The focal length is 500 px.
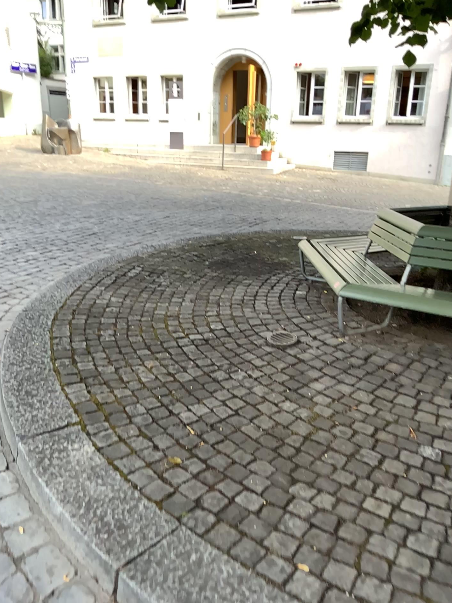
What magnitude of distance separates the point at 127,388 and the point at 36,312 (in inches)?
51.0

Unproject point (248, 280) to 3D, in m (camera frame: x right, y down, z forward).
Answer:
(0.21, -0.19, 4.57)

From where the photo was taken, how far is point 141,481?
1.94 m

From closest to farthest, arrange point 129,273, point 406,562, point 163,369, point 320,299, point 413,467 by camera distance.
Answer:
point 406,562 < point 413,467 < point 163,369 < point 320,299 < point 129,273

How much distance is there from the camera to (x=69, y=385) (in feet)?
8.55

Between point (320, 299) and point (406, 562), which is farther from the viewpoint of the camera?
point (320, 299)

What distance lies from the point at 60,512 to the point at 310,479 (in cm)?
95

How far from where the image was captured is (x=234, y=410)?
2.50 m

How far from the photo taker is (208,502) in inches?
72.8

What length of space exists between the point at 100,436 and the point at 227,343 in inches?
49.0

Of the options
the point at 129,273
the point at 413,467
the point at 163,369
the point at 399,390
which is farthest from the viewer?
the point at 129,273

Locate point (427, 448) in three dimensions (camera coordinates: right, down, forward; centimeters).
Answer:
(90, 65, 225)

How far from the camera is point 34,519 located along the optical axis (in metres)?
1.85

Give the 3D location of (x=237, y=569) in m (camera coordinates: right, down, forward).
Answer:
(0.03, 0.83, 1.57)

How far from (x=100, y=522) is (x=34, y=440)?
0.60 m

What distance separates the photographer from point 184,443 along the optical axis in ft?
7.24

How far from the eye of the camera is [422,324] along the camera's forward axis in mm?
3701

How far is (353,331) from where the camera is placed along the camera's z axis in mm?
3463

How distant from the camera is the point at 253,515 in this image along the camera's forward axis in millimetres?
1807

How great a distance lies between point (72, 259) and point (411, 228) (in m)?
3.10

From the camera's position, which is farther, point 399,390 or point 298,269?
point 298,269

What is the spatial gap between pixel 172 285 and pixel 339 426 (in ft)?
7.64
